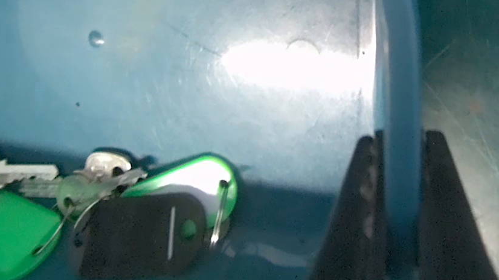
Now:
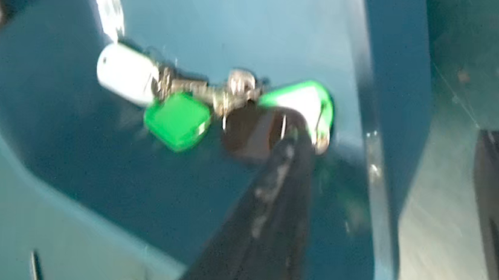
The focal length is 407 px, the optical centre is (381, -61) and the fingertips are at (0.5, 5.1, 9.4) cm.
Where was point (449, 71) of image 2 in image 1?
[454, 99]
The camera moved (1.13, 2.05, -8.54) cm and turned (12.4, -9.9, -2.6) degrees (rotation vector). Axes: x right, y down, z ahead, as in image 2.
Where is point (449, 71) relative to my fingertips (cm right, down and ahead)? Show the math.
Same point in image 1: (454, 99)
Lens distortion: small
Corrected for the turn = (454, 99) rotated by (-12.4, 9.9, 2.6) degrees = (533, 230)
Disparity in y = 230 - 71 = 159 px
Pixels from centre = 230 - (-61) = 291 px
Depth = (focal length × move down - pixels from centre × move ahead) / disparity = (407 × 2.05 - 291 × (-8.54)) / 159 = (834.35 - (-2485.14)) / 159 = 3319.49 / 159 = 20.9 cm
Right of the camera ≈ 3.5 cm
Down from the camera ≈ 6.4 cm
From the fingertips = (right, down, depth) - fingertips = (3.5, 6.4, 20.9) - (0.5, 5.1, 9.4) = (3.0, 1.3, 11.5) cm
Between the fingers? no
